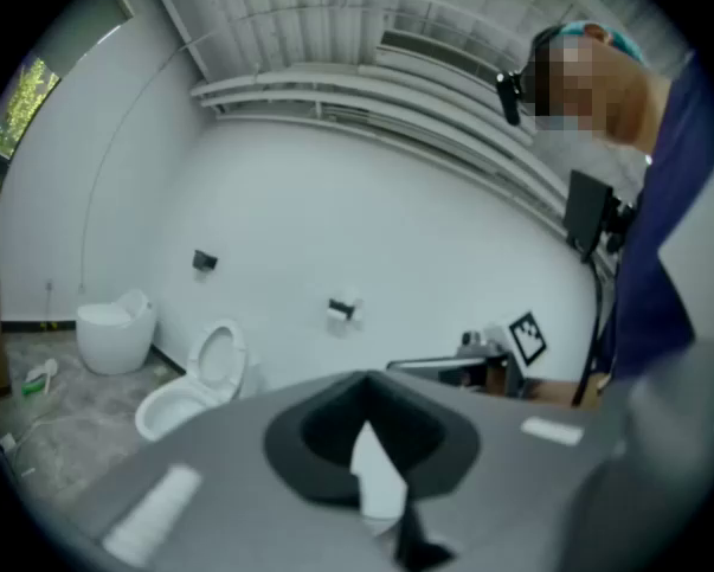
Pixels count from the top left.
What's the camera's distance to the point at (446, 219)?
4.2 feet
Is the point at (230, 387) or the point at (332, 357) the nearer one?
the point at (230, 387)
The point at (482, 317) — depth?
4.1 feet
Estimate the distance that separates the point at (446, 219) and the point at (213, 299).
6.3 feet
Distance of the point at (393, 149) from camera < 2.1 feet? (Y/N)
N
